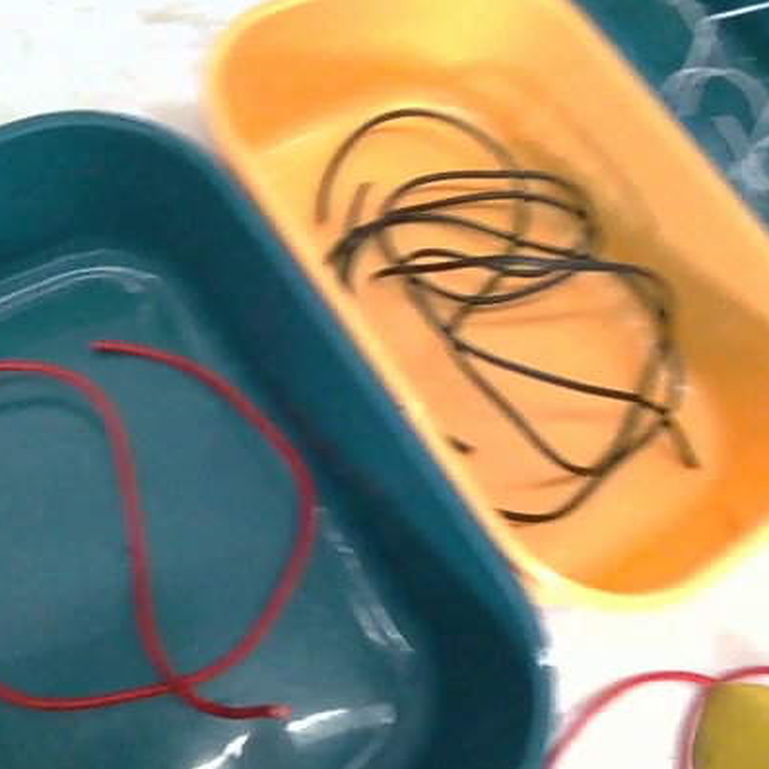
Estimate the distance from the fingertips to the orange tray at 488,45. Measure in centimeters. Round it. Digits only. 32
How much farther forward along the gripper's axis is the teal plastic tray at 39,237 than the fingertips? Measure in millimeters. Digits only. 202
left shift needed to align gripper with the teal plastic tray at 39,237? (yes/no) Yes.
